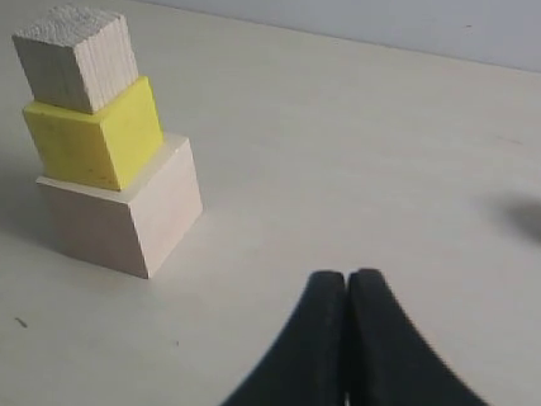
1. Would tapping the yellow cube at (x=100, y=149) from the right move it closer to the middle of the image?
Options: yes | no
no
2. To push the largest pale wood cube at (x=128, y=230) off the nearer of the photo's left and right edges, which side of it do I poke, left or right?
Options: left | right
right
